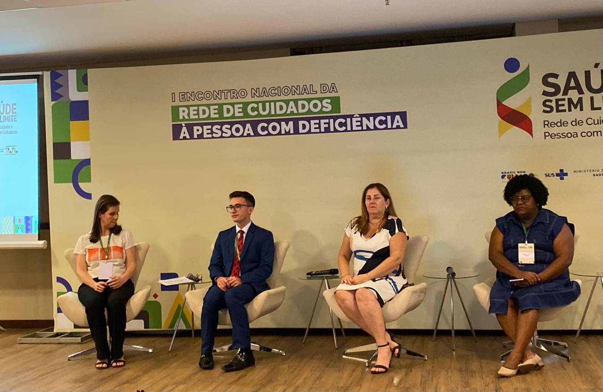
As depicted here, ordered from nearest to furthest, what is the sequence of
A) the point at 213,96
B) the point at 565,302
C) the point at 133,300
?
the point at 565,302
the point at 133,300
the point at 213,96

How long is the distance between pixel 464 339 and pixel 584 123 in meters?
2.06

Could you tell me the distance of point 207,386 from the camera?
3982 millimetres

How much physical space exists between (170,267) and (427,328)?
239 cm

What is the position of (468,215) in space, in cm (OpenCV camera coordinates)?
(143, 17, 534)

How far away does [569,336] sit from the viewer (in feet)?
16.9

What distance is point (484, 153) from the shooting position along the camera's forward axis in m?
5.32

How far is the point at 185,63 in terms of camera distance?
6223mm

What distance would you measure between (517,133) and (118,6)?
134 inches

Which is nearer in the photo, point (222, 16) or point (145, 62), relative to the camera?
point (222, 16)

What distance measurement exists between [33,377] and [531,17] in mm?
4899

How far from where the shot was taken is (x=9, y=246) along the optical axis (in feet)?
19.3

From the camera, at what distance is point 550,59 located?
523 cm

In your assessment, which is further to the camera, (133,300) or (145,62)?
(145,62)

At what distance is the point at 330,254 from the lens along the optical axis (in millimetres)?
5547

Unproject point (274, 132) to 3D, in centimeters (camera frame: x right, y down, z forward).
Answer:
(-25, -58, 565)

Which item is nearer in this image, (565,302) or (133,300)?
(565,302)

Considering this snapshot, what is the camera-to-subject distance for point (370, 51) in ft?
18.0

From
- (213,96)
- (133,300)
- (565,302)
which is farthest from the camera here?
(213,96)

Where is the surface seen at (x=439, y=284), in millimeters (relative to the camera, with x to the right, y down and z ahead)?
(1200, 771, 5418)

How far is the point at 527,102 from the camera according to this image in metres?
5.25

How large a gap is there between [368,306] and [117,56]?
376 centimetres

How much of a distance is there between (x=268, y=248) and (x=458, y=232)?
5.57 feet
